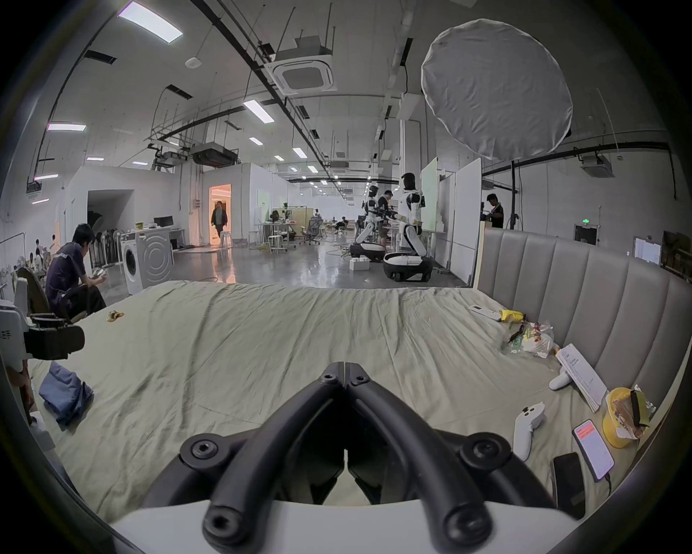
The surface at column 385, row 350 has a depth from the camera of 52.2 cm.
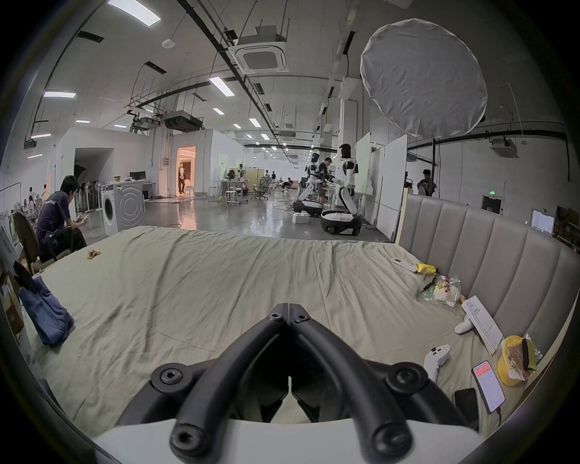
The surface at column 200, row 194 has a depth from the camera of 634.8 cm.
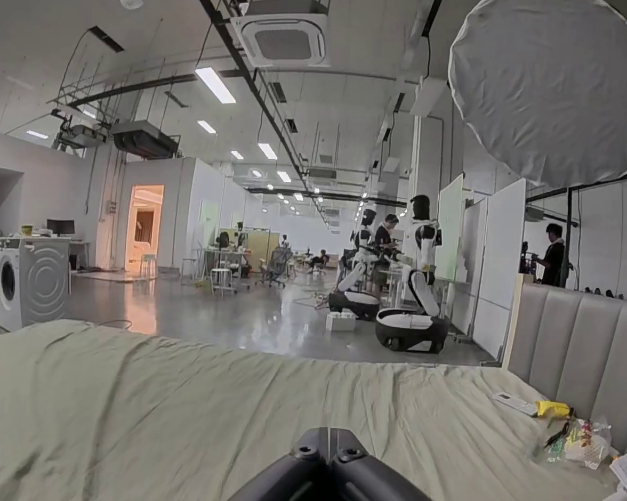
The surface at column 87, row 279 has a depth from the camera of 548.3 cm.
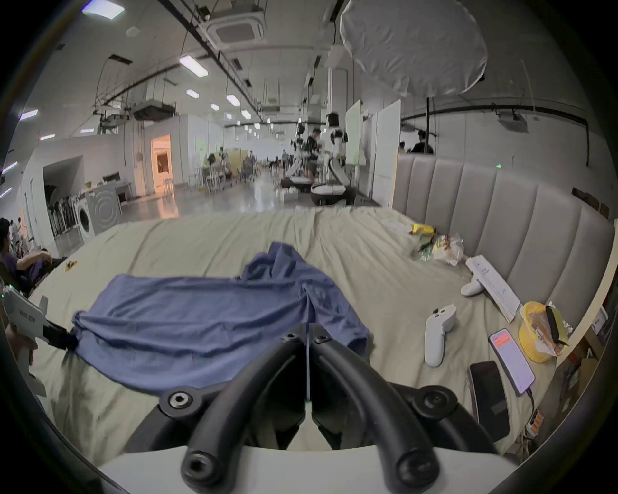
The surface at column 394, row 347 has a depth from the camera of 25.4 cm.
